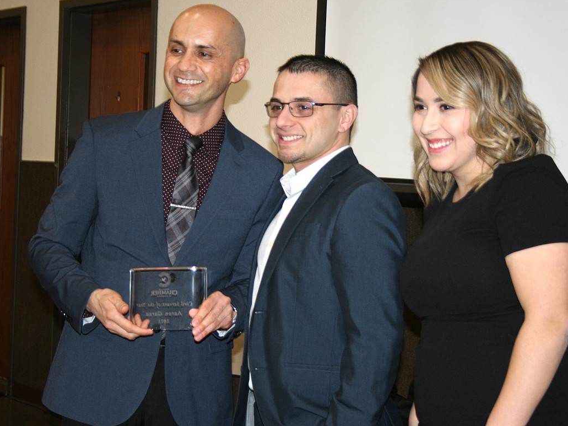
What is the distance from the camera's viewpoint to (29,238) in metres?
4.38

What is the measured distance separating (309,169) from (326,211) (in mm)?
271

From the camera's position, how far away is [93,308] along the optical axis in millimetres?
1707

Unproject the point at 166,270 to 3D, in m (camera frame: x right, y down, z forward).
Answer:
(-0.32, 0.16, 1.68)

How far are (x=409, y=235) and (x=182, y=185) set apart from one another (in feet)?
5.30

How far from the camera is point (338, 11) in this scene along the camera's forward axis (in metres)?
3.10

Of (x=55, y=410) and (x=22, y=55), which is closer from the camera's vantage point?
(x=55, y=410)

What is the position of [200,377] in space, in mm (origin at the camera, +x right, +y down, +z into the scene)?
(-253, 502, 1865)

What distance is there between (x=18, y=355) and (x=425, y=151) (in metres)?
3.88

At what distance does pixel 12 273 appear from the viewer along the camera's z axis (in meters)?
4.58

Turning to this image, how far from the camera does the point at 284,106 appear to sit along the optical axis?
6.21 ft

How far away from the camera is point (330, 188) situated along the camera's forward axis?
1.72m

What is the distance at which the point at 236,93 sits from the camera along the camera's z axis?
11.9 feet

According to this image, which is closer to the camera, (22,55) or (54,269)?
(54,269)

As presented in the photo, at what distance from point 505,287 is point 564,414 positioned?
32cm

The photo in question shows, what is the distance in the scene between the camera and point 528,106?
1.50 meters

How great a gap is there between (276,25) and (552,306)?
257cm

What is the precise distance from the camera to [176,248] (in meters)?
1.86

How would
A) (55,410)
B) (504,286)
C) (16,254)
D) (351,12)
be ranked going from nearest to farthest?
(504,286) → (55,410) → (351,12) → (16,254)

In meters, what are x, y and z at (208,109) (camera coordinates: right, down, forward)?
(-0.25, -0.34, 2.03)

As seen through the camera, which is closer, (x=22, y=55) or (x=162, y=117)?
(x=162, y=117)

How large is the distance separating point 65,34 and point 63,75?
0.94ft

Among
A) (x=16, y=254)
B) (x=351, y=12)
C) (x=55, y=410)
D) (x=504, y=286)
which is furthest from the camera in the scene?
(x=16, y=254)
